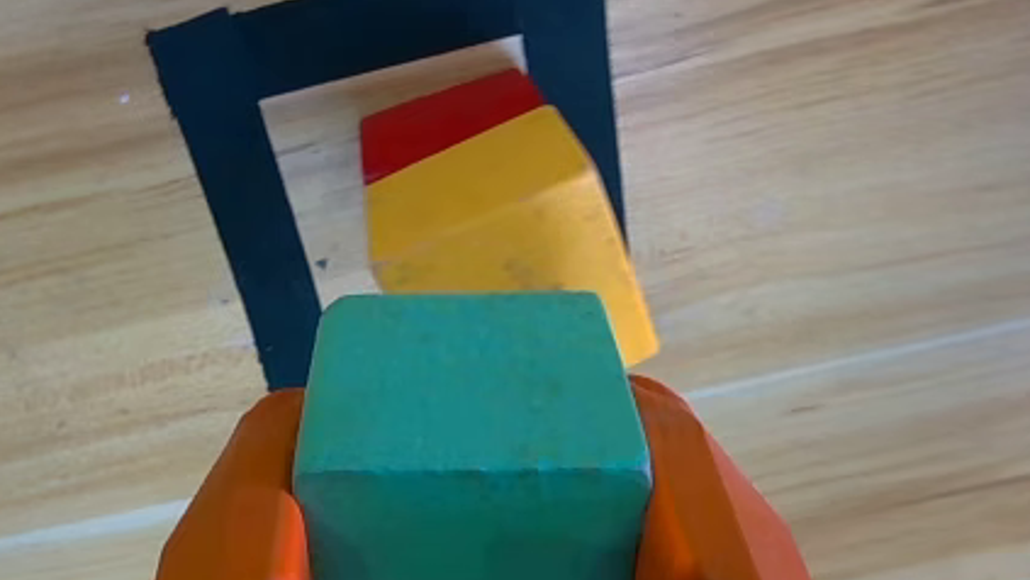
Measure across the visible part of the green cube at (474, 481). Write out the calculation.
Real size ≈ 4.2 cm
Endpoints: (293, 481), (651, 481)
Apparent size = 651 − 293 = 358 px
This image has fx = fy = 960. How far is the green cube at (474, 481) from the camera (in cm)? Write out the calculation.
Distance = focal length × real size ÷ apparent size = 960 × 4.2 ÷ 358 = 11.3 cm
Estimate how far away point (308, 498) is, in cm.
11.4
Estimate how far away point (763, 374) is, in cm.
27.4
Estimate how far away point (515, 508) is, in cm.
11.4
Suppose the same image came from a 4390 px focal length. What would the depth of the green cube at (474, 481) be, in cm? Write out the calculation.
Distance = focal length × real size ÷ apparent size = 4390 × 4.2 ÷ 358 = 51.5 cm
